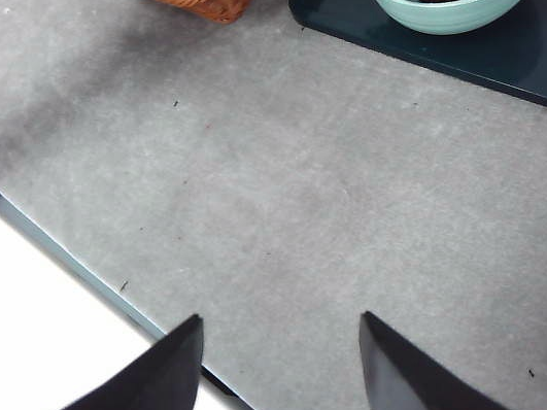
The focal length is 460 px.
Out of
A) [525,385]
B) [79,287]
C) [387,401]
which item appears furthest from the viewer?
[79,287]

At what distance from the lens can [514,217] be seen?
0.271 meters

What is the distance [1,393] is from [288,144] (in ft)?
0.956

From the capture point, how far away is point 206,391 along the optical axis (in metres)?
0.301

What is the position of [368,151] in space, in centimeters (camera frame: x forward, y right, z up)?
(31.8, 6.5, 3.6)

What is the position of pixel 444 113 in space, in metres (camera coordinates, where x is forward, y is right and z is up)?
(0.309, 0.113, 0.060)

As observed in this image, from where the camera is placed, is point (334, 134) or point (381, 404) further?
point (334, 134)

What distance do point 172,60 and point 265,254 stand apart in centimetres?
20.8

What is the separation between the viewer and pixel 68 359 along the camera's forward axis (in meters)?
0.348

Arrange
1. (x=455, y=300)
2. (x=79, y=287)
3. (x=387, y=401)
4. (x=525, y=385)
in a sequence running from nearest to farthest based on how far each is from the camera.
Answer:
(x=387, y=401)
(x=525, y=385)
(x=455, y=300)
(x=79, y=287)

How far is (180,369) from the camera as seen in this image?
3.95 inches

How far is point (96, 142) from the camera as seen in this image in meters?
0.416

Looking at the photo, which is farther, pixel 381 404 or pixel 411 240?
pixel 411 240

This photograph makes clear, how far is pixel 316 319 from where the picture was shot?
0.954ft

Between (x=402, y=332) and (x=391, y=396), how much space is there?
188mm

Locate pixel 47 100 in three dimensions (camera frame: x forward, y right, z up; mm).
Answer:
(459, -219, 101)

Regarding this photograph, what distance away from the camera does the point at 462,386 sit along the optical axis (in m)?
0.083

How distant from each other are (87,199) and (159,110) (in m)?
0.097

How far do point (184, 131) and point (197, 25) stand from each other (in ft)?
0.350

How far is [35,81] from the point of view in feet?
1.560

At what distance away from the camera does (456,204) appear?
11.22 inches

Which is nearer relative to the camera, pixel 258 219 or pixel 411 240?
pixel 411 240

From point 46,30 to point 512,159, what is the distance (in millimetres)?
467
